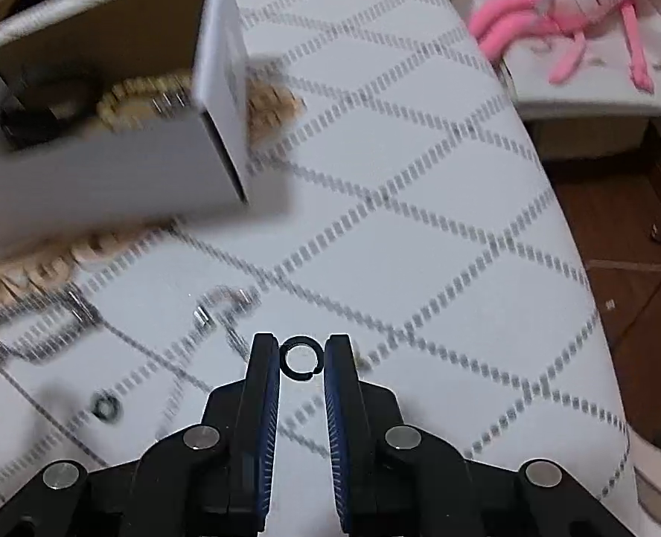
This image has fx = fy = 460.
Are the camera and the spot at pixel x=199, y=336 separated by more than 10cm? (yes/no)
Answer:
yes
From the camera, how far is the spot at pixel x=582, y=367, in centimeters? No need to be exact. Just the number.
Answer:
17
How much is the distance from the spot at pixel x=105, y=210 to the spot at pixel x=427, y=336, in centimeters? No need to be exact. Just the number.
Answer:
16
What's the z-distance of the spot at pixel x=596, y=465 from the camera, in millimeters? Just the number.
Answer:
156
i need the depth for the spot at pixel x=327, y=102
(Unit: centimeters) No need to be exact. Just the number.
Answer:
24
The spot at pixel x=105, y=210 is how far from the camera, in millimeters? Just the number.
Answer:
208
